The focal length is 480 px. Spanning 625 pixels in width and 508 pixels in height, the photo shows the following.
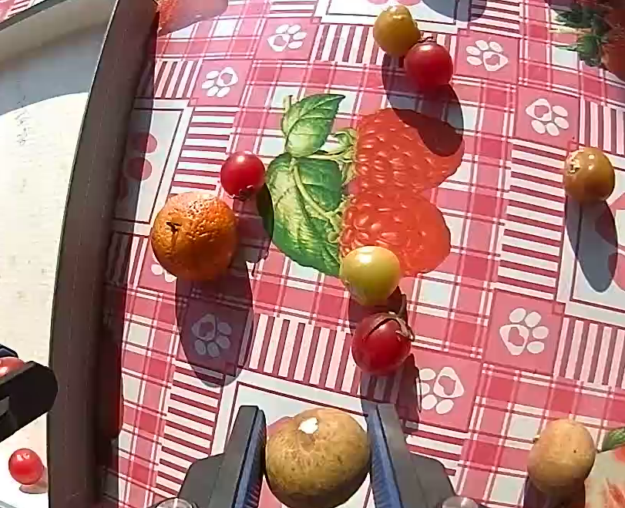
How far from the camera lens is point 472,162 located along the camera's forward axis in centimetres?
18.6

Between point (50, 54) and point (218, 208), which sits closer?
point (218, 208)

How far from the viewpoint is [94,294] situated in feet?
0.684

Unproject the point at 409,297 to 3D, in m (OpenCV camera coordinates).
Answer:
(0.038, 0.017, 0.182)

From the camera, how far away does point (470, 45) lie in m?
0.198

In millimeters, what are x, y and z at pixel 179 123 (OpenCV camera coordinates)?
(-67, -66, 227)

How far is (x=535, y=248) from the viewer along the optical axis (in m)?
0.173

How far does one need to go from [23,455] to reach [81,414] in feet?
0.166

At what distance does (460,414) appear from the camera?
167 millimetres

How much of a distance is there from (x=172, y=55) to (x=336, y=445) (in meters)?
0.222

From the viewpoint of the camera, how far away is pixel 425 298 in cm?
18.0

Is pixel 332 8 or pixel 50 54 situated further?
pixel 50 54

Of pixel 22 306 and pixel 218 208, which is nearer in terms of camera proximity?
pixel 218 208

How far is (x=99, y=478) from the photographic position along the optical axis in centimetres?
19.8

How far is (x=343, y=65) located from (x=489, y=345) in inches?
5.52

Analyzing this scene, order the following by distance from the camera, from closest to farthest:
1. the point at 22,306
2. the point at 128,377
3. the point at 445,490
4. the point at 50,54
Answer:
the point at 445,490
the point at 128,377
the point at 22,306
the point at 50,54

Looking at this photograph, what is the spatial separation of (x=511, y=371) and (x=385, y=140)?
0.108m

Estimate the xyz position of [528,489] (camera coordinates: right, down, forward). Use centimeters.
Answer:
(8.5, 9.0, 15.5)

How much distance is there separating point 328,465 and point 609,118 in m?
0.187

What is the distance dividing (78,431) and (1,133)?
0.202 m

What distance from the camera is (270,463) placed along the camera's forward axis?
0.099 m

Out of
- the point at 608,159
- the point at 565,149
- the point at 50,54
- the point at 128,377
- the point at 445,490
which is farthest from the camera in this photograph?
the point at 50,54

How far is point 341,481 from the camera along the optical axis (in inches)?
3.75
